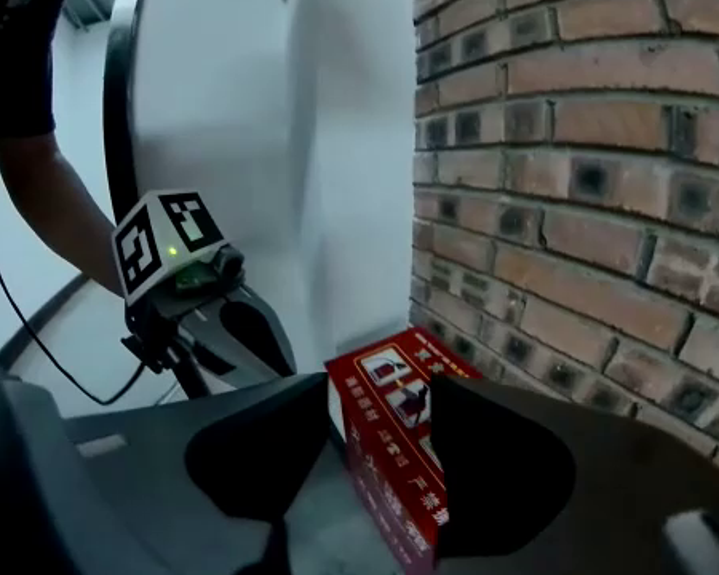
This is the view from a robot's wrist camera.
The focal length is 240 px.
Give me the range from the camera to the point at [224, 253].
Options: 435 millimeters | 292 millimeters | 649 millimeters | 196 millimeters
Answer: 196 millimeters
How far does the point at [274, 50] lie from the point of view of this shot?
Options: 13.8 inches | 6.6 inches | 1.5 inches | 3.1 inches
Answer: 13.8 inches
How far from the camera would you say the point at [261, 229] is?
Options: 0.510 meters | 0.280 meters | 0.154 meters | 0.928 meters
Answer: 0.510 meters
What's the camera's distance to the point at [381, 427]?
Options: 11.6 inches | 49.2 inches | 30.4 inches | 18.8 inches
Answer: 11.6 inches
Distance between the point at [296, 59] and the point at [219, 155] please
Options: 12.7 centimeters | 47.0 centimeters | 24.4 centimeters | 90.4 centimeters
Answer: 24.4 centimeters
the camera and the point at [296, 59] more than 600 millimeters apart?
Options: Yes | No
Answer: No
